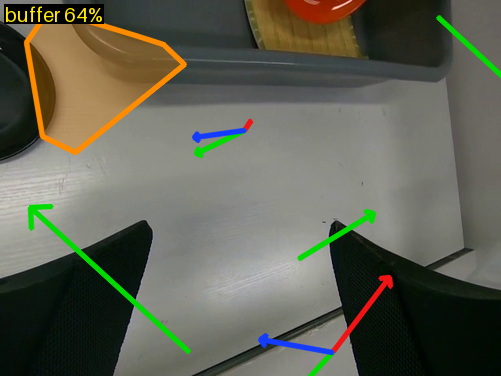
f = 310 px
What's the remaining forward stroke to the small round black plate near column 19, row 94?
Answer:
7.7 inches
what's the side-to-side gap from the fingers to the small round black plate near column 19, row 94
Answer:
Left: 9.3 inches
